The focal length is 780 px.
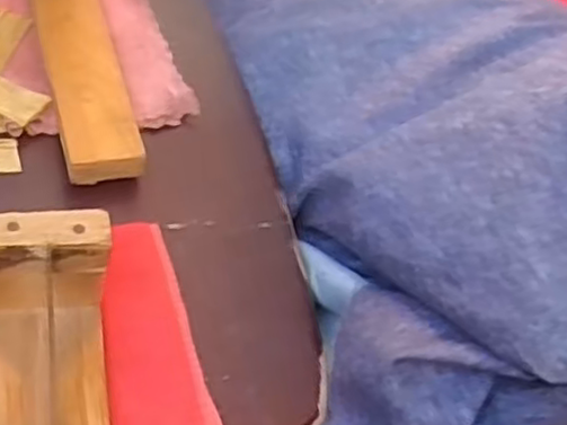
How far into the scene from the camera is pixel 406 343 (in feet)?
1.335

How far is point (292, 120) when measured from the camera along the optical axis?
527 mm

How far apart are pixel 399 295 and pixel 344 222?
0.049m

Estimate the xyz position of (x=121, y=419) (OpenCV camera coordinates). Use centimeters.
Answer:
(-8.0, 10.2, 38.3)

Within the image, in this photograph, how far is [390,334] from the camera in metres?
0.415

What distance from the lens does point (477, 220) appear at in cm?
39.8

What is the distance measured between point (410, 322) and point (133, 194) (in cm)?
17.0

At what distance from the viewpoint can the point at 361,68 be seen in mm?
539

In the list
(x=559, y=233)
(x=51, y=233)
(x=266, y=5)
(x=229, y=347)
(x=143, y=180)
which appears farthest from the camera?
(x=266, y=5)

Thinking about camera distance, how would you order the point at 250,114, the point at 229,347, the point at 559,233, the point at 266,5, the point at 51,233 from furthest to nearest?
the point at 266,5, the point at 250,114, the point at 229,347, the point at 559,233, the point at 51,233

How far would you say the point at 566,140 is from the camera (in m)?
0.396

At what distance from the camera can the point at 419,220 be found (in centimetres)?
41.8

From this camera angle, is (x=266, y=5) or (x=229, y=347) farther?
(x=266, y=5)

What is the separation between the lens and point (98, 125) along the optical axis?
1.497 ft

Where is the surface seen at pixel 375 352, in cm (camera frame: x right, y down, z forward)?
(4.1, 6.7, 41.2)

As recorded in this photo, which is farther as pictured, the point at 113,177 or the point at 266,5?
the point at 266,5

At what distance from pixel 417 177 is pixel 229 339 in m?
0.127

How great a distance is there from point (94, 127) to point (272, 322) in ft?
0.496

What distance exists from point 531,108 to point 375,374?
0.147 m

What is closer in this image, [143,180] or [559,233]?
[559,233]

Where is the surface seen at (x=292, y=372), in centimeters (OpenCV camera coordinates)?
(0.1, 8.2, 42.6)

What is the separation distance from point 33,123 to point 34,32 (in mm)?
82

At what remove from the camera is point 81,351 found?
377 millimetres
